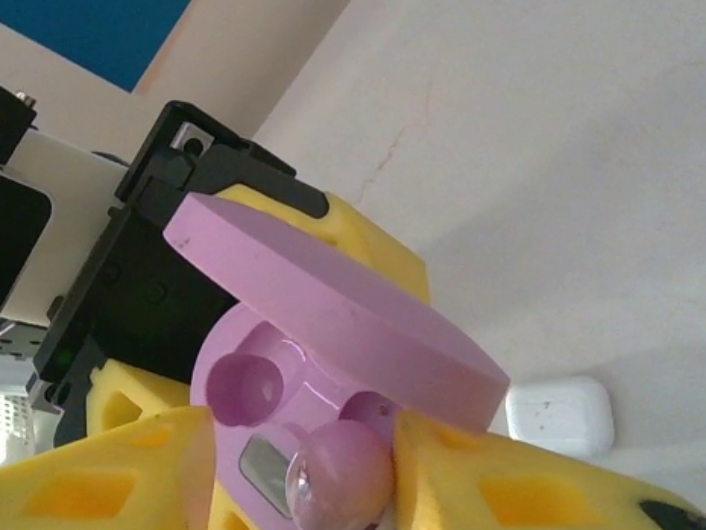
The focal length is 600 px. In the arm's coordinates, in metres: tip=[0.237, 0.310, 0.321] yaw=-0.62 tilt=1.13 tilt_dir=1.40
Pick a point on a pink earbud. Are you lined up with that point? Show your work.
Pink earbud: at (340, 477)
Spot straight below the gripper: (304, 435)
Offset right in the picture ≈ 0.010 m
Offset up in the picture ≈ -0.007 m
Picture right, in the arm's axes = (cos(yaw), sin(yaw)) = (cos(-0.62), sin(-0.62)) = (0.814, -0.581)
Picture up, in the arm's axes = (-sin(yaw), cos(yaw)) = (0.581, 0.814)
Move = offset right × picture right + offset up × picture up = 0.010 × (0.814, -0.581) + (-0.007) × (0.581, 0.814) = (0.004, -0.012) m
Target = tip + move = (0.237, 0.310) + (0.004, -0.012) = (0.241, 0.298) m
Distance to move = √(0.004² + (-0.012)²) = 0.013 m
Lined up (within 0.02 m)? 0.013 < 0.02, so yes
